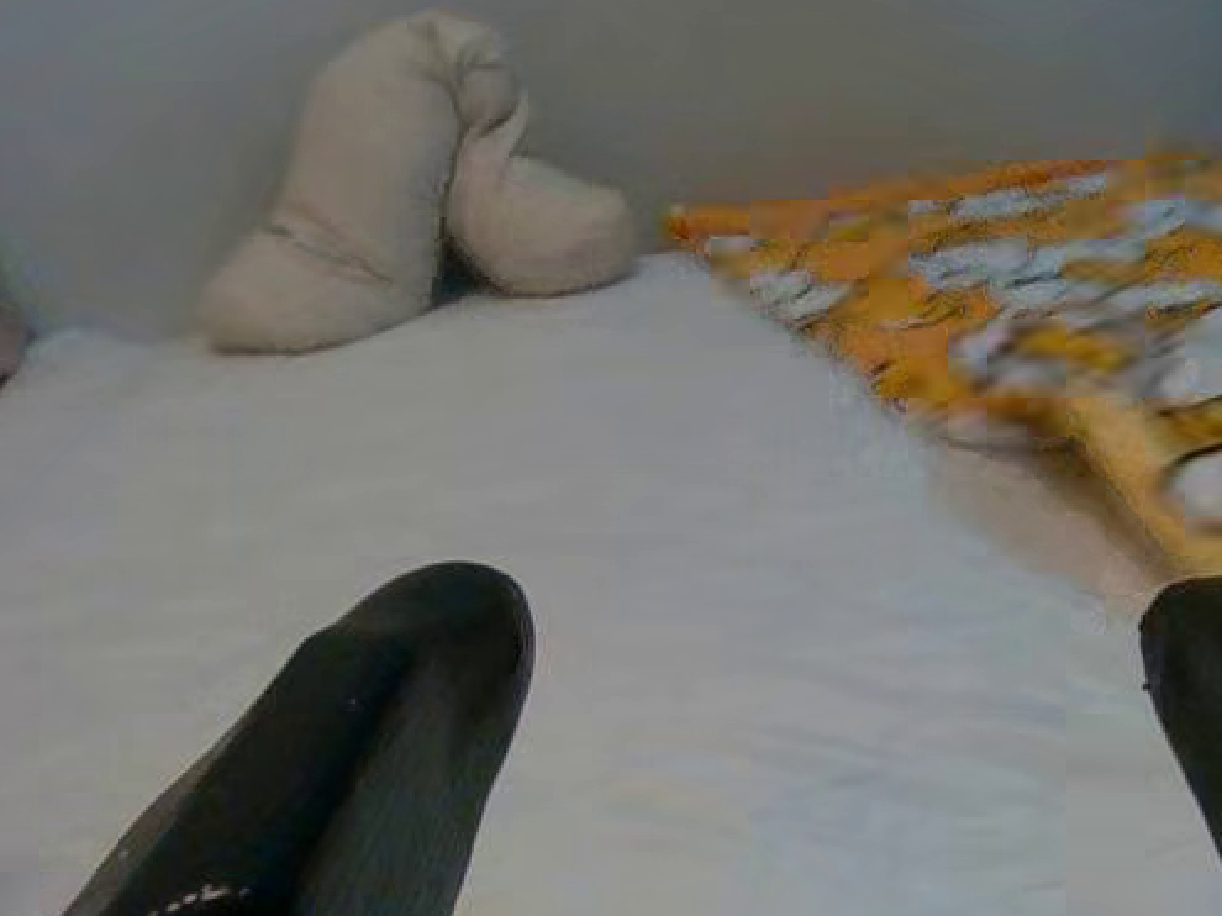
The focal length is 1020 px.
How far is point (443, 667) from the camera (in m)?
0.082
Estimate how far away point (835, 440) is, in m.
0.714
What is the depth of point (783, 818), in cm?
39.7
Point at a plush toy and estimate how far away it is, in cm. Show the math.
Pixel: (408, 156)
Opposite edges: (365, 36), (424, 306)
Span in the image = √((424 − 365)² + (306 − 36)²) = 276 px
Actual span ≈ 27.8 cm
Depth = focal length × actual span ÷ span in the image = 1020 × 27.8 ÷ 276 = 102.7 cm
